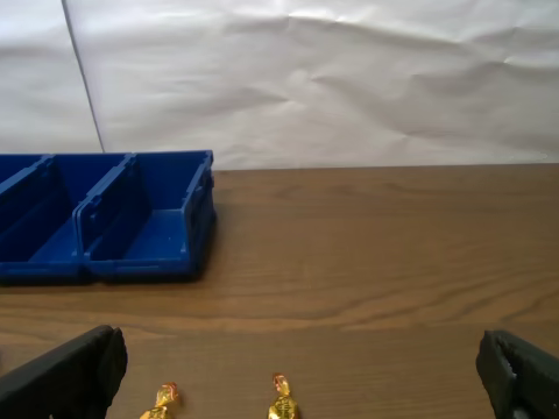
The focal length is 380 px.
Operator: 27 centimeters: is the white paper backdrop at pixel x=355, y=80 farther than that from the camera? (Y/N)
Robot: Y
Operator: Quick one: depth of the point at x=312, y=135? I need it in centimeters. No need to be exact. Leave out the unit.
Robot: 59
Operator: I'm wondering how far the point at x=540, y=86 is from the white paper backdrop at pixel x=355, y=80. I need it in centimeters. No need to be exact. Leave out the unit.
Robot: 28
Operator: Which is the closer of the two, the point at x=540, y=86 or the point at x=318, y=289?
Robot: point at x=318, y=289
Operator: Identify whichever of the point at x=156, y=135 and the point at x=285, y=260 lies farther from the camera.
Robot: point at x=156, y=135
